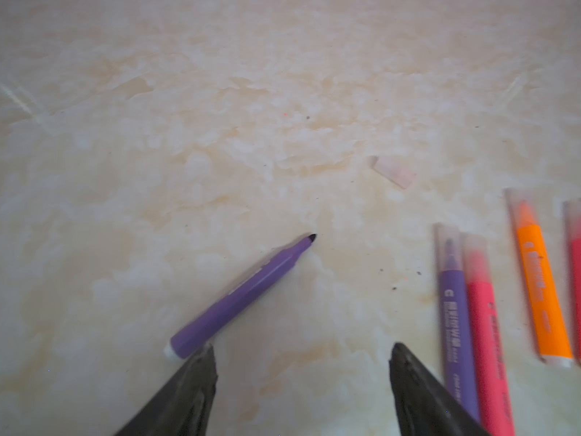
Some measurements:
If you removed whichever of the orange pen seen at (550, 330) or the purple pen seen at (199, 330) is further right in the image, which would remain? the purple pen
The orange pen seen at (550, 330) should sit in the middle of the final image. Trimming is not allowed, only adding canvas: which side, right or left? right
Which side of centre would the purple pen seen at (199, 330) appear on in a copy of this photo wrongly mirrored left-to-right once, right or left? right
